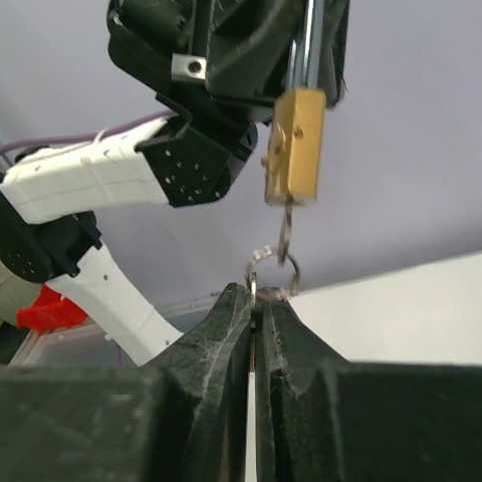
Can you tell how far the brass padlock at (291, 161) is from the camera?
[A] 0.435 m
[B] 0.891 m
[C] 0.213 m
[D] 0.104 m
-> D
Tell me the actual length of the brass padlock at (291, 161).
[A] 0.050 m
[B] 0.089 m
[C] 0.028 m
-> C
